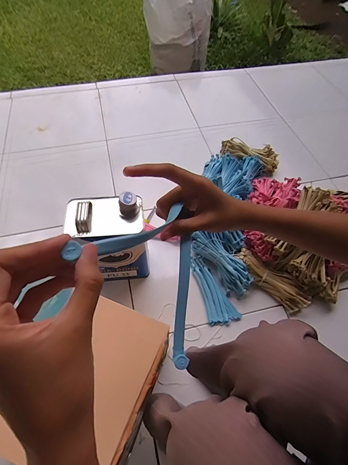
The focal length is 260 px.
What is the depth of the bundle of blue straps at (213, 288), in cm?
72.7
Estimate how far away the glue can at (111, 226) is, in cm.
65.0
